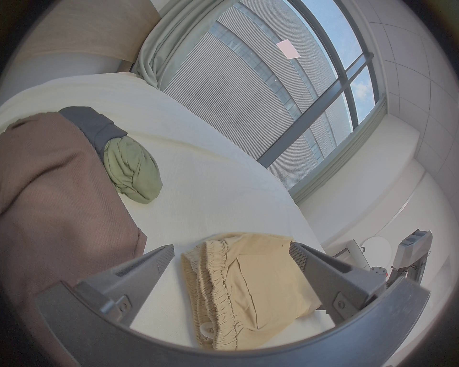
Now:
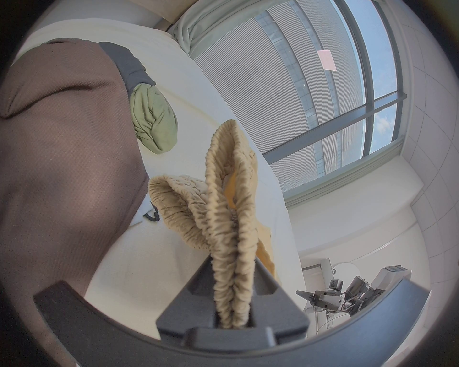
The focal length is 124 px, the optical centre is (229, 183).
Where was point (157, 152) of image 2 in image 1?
[145, 202]
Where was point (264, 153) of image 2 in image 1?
[258, 159]
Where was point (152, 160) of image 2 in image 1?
[142, 212]
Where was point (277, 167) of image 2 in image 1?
[275, 167]
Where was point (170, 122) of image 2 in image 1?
[149, 169]
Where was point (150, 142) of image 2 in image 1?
[135, 195]
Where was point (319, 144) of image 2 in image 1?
[309, 131]
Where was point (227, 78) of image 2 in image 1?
[201, 98]
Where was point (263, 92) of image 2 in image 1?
[239, 100]
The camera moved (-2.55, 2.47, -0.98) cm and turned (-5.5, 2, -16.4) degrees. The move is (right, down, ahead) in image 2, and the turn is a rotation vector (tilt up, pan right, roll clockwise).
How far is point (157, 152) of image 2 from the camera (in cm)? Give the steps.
Same point in image 1: (145, 202)
Lens distortion: too large to triangulate
Depth ≈ 18.2 cm
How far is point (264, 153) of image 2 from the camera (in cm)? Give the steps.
Same point in image 1: (258, 159)
Lens distortion: small
With the camera's turn undone = (258, 159) rotated by (5.5, -2, 16.4) degrees = (261, 156)
Parallax in x = 261 - 264 = -3 px, too small to triangulate
Depth ≈ 150.9 cm
